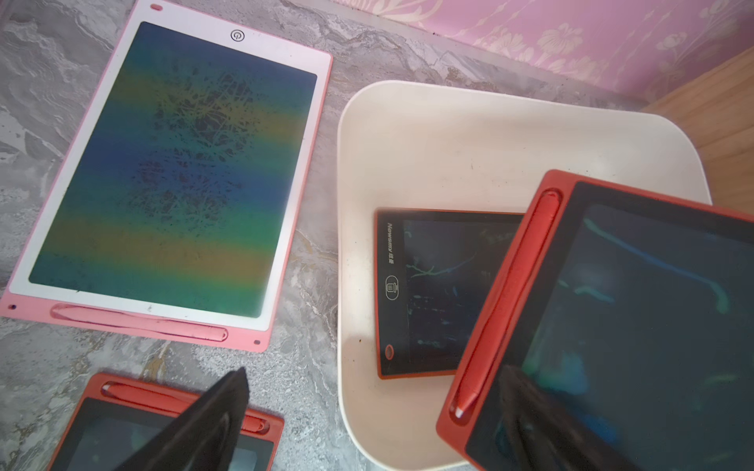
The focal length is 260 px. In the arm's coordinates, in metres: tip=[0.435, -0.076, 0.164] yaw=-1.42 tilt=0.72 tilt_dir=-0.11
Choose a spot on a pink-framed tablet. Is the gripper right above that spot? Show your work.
Pink-framed tablet: pixel (155, 254)
Spot straight below the gripper: (336, 330)
Gap right in the picture ≈ -0.150 m
Gap up in the picture ≈ 0.059 m
Picture right, in the arm's axes = (cos(yaw), sin(yaw)) = (cos(-1.42), sin(-1.42)) = (0.150, -0.989)
Picture up, in the arm's axes = (-sin(yaw), cos(yaw)) = (0.989, 0.150)
Move = gap right * picture right + gap up * picture up = -0.150 * (0.150, -0.989) + 0.059 * (0.989, 0.150) = (0.036, 0.157) m
Goal = tip + move = (0.435, -0.076) + (0.036, 0.157) = (0.471, 0.081) m
Length of the move = sqrt(0.036^2 + 0.157^2) = 0.161 m
Lined up (within 0.02 m)? 0.161 >= 0.02, so no
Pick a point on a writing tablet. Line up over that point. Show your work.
Writing tablet: pixel (626, 326)
Spot straight below the gripper: (336, 330)
Gap right in the picture ≈ 0.108 m
Gap up in the picture ≈ 0.016 m
Picture right, in the arm's axes = (cos(yaw), sin(yaw)) = (cos(-1.42), sin(-1.42)) = (0.150, -0.989)
Picture up, in the arm's axes = (-sin(yaw), cos(yaw)) = (0.989, 0.150)
Move = gap right * picture right + gap up * picture up = 0.108 * (0.150, -0.989) + 0.016 * (0.989, 0.150) = (0.032, -0.104) m
Goal = tip + move = (0.435, -0.076) + (0.032, -0.104) = (0.467, -0.180) m
Length of the move = sqrt(0.032^2 + (-0.104)^2) = 0.109 m
Lined up to begin with (within 0.02 m)? 0.109 >= 0.02, so no
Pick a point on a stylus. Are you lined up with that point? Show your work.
Stylus: pixel (548, 205)
Spot straight below the gripper: (336, 330)
Gap right in the picture ≈ 0.096 m
Gap up in the picture ≈ 0.071 m
Picture right, in the arm's axes = (cos(yaw), sin(yaw)) = (cos(-1.42), sin(-1.42)) = (0.150, -0.989)
Picture up, in the arm's axes = (-sin(yaw), cos(yaw)) = (0.989, 0.150)
Move = gap right * picture right + gap up * picture up = 0.096 * (0.150, -0.989) + 0.071 * (0.989, 0.150) = (0.085, -0.084) m
Goal = tip + move = (0.435, -0.076) + (0.085, -0.084) = (0.520, -0.160) m
Length of the move = sqrt(0.085^2 + (-0.084)^2) = 0.120 m
Lined up (within 0.02 m)? 0.120 >= 0.02, so no
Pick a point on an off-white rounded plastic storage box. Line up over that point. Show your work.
Off-white rounded plastic storage box: pixel (441, 148)
Spot straight below the gripper: (336, 330)
Gap right in the picture ≈ 0.104 m
Gap up in the picture ≈ 0.172 m
Picture right, in the arm's axes = (cos(yaw), sin(yaw)) = (cos(-1.42), sin(-1.42)) = (0.150, -0.989)
Picture up, in the arm's axes = (-sin(yaw), cos(yaw)) = (0.989, 0.150)
Move = gap right * picture right + gap up * picture up = 0.104 * (0.150, -0.989) + 0.172 * (0.989, 0.150) = (0.186, -0.077) m
Goal = tip + move = (0.435, -0.076) + (0.186, -0.077) = (0.621, -0.153) m
Length of the move = sqrt(0.186^2 + (-0.077)^2) = 0.201 m
Lined up to begin with (within 0.02 m)? 0.201 >= 0.02, so no
